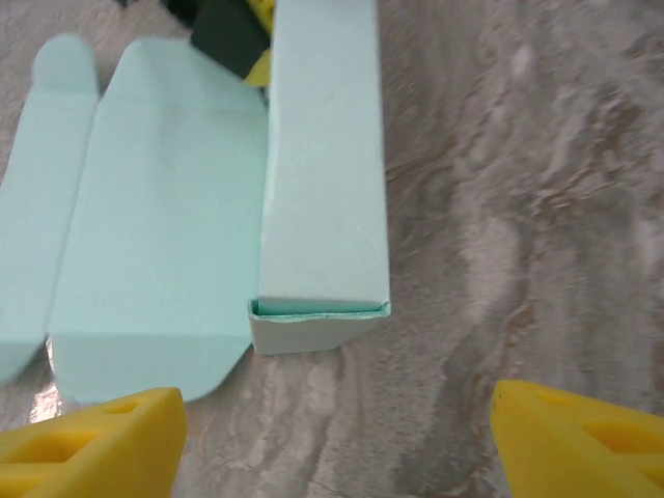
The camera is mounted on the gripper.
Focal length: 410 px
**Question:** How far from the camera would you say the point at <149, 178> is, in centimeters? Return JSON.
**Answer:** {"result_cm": 23.0}

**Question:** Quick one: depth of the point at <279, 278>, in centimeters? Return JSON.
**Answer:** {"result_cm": 11.5}

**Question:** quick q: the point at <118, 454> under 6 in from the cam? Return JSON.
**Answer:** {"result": true}

